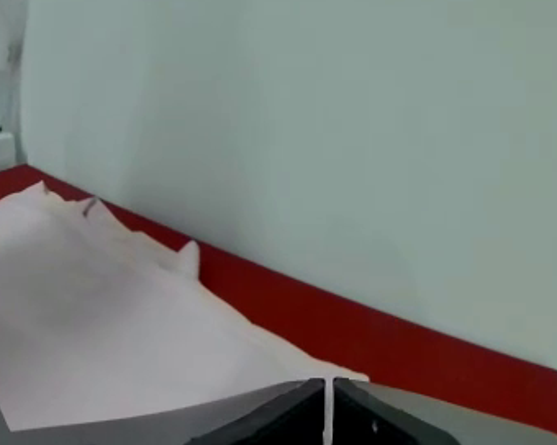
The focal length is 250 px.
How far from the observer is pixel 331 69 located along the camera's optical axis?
0.18m

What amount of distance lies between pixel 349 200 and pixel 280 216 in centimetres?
7.0

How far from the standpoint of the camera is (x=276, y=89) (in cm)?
21.1

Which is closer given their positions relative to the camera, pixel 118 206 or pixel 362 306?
pixel 362 306

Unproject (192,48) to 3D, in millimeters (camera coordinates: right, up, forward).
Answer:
(-95, 182, 238)

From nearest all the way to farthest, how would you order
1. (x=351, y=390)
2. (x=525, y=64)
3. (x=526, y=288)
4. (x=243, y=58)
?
(x=351, y=390), (x=525, y=64), (x=526, y=288), (x=243, y=58)

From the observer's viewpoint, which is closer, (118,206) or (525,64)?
(525,64)

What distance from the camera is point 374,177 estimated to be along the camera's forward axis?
0.19m

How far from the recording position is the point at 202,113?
9.99 inches

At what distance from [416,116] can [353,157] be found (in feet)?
0.20

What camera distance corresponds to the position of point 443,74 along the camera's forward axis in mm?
146

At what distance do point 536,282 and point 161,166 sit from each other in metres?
0.42

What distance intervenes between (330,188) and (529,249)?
0.597 feet

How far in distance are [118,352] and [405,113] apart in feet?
0.86

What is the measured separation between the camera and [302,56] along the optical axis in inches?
7.57

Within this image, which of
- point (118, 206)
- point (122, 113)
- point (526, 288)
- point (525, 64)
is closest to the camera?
point (525, 64)

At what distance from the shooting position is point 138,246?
0.839 feet

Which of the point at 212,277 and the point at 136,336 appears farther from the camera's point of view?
the point at 212,277

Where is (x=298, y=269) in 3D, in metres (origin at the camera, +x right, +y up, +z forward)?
(0.020, -0.047, 0.249)

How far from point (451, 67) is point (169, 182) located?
12.14 inches

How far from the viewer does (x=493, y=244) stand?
0.15 meters

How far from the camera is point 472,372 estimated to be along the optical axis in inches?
5.62

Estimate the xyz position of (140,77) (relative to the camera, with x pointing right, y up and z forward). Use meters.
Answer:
(-0.175, 0.181, 0.283)
